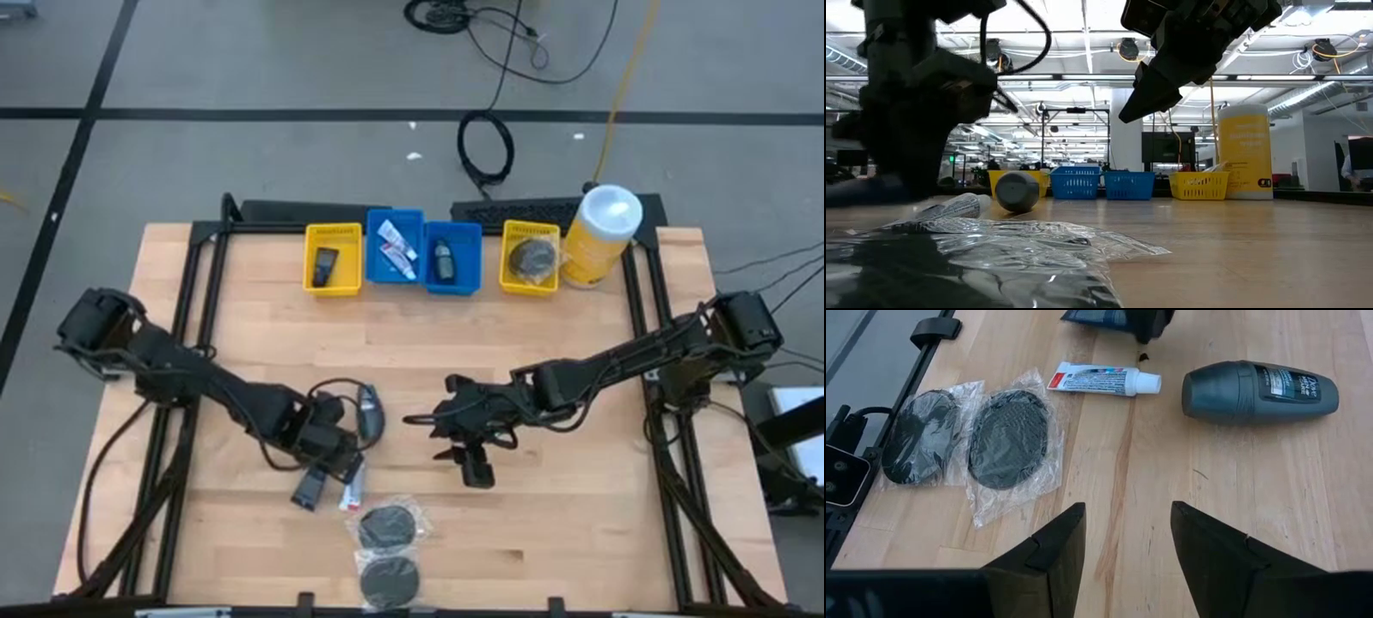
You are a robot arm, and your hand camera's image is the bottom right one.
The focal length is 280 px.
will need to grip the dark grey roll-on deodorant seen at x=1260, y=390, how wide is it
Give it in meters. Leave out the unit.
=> 0.042
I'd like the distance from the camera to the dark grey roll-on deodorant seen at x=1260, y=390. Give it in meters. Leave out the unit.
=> 0.188
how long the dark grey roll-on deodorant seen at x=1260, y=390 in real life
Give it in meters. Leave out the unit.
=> 0.110
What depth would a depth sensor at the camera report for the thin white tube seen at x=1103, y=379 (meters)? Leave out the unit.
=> 0.239
